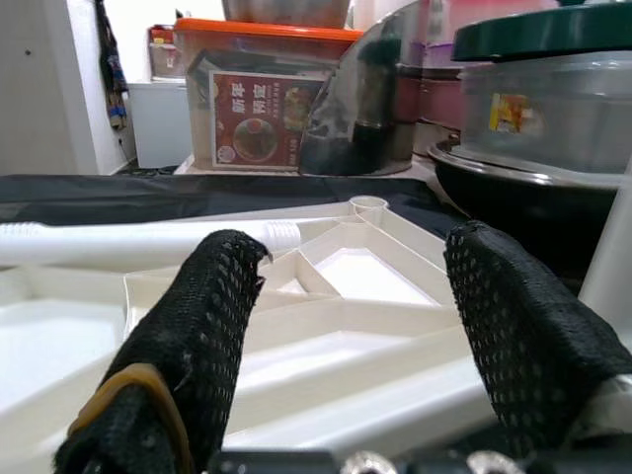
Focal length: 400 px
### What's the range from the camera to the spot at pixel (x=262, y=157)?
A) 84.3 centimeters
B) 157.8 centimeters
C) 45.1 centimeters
A

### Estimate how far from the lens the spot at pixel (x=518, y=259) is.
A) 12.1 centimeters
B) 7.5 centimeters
B

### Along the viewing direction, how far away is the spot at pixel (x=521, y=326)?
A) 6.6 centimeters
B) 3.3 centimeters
A

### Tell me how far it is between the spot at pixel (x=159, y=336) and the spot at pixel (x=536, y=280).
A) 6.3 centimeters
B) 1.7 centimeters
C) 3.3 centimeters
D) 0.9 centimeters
A

